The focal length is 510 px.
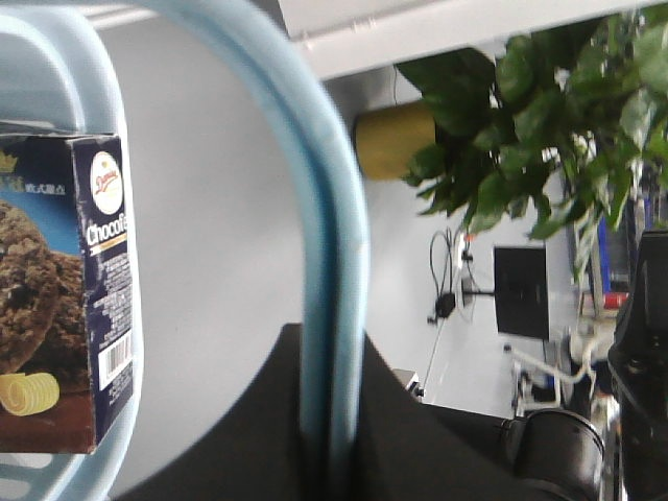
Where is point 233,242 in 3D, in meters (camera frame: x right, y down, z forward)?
(-0.236, 0.032, 1.340)

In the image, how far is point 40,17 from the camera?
215 mm

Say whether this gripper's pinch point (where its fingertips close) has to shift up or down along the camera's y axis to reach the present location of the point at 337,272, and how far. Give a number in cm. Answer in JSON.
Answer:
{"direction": "up", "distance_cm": 2.3}

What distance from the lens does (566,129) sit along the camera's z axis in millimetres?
1404

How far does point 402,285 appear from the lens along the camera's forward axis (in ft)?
6.918

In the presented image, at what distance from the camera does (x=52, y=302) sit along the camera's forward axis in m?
0.213

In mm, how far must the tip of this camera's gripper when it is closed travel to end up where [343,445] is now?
44

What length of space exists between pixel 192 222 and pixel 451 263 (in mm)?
1593

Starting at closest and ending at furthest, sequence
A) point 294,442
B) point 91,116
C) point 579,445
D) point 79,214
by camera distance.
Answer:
point 294,442 → point 79,214 → point 91,116 → point 579,445

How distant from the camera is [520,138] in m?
1.332

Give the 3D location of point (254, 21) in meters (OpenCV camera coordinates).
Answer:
(-0.011, -0.032, 0.079)

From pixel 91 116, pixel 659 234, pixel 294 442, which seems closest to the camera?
pixel 294 442

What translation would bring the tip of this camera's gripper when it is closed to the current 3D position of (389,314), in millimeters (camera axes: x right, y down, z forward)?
(263, 301, 1883)

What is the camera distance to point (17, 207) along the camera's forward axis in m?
0.207

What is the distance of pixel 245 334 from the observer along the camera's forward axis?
1.358 metres

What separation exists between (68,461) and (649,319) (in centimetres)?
33.7

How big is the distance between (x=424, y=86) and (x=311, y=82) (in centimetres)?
149.7

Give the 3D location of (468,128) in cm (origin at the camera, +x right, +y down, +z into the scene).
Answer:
(42.6, -29.8, 149.6)

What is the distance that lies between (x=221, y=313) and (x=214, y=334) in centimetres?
5.5

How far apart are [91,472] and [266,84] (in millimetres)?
226

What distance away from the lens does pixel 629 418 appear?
1.069ft

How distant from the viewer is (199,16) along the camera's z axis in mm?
78

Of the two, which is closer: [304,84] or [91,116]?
[304,84]

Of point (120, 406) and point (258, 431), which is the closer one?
point (258, 431)

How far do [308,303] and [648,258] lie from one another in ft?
1.018

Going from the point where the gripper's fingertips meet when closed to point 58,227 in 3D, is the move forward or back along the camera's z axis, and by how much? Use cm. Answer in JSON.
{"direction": "forward", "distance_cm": 8.6}

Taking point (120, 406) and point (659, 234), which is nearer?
point (120, 406)
